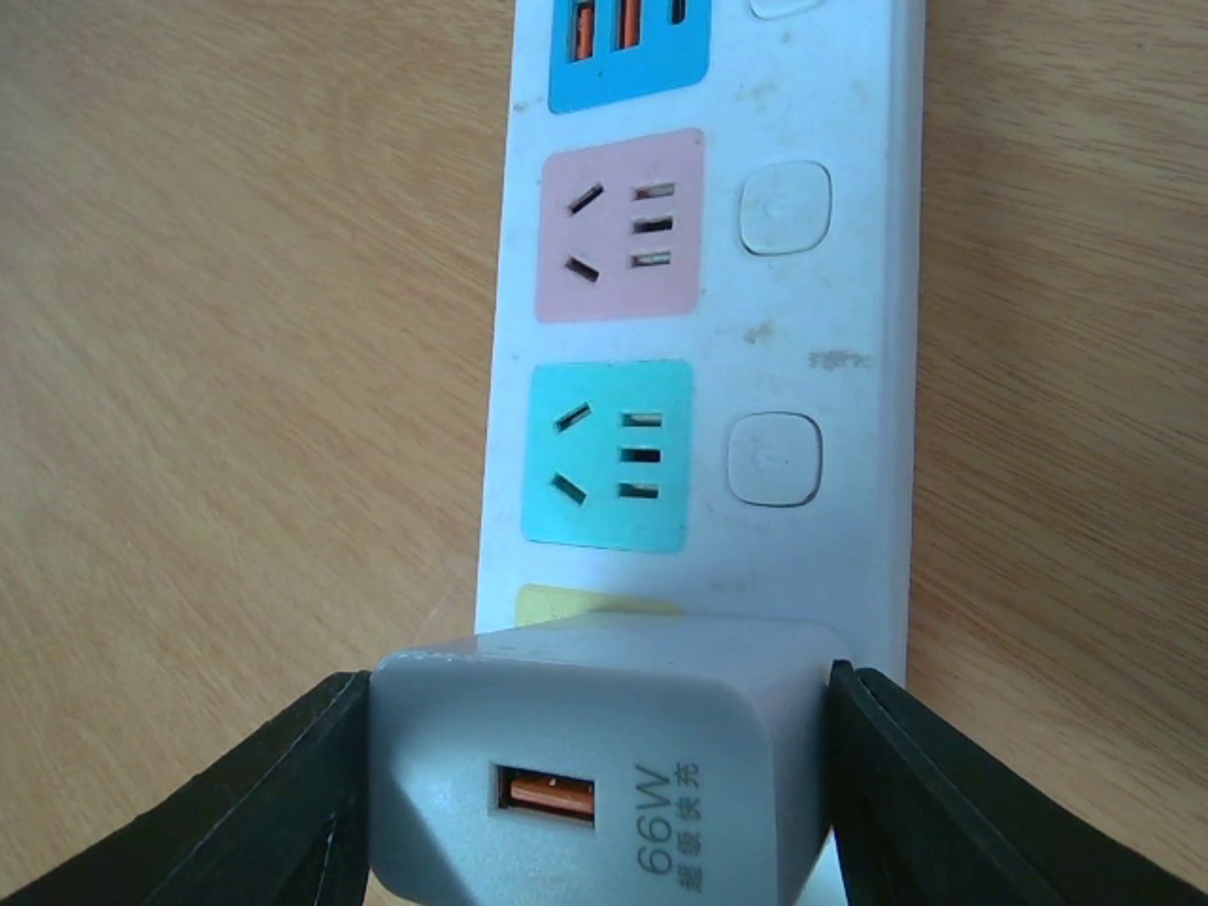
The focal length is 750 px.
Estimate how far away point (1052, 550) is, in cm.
12.6
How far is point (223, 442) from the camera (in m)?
0.236
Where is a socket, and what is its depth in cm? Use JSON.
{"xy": [831, 321], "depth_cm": 12.1}
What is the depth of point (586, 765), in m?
0.075
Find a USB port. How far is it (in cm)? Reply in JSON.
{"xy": [550, 789], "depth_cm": 7.9}
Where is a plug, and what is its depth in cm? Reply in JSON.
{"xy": [601, 757], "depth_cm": 7.5}
